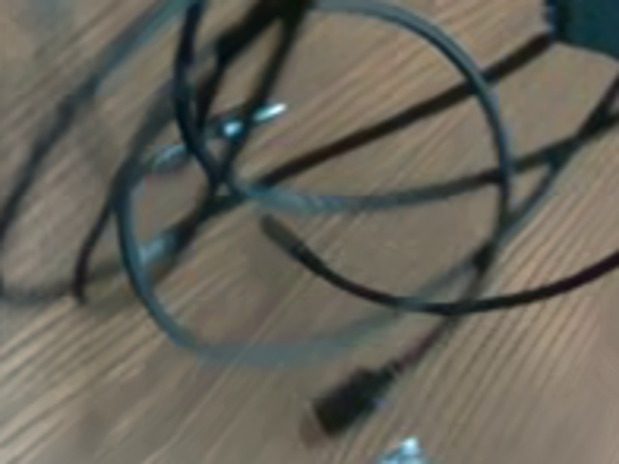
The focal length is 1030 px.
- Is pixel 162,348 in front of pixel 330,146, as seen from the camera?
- Yes.
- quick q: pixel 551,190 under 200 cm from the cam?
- Yes.
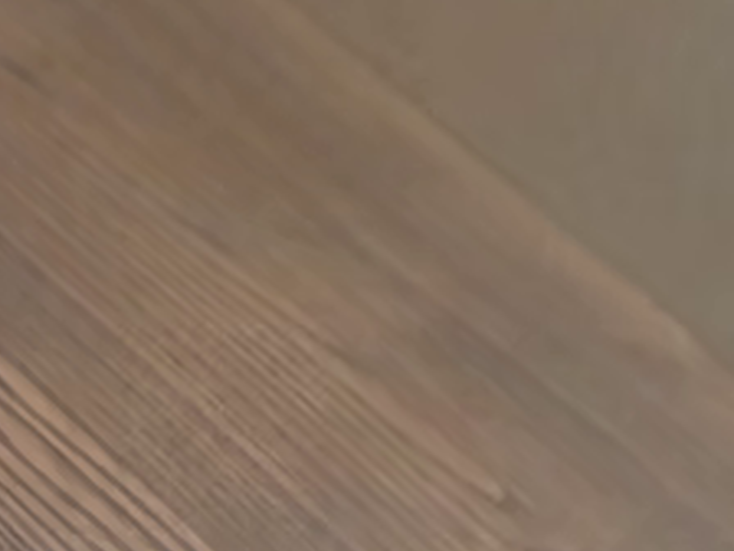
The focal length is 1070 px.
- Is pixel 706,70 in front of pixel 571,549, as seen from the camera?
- No.
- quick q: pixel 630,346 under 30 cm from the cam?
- No.
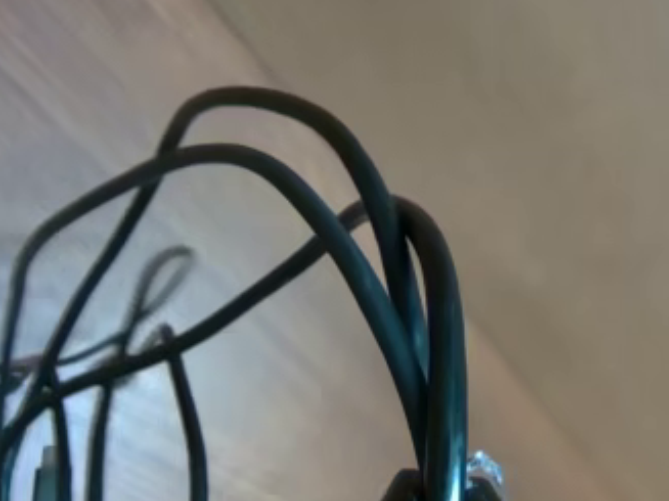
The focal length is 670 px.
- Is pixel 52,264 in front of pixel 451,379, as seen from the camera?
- No.
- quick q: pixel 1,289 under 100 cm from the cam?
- Yes.
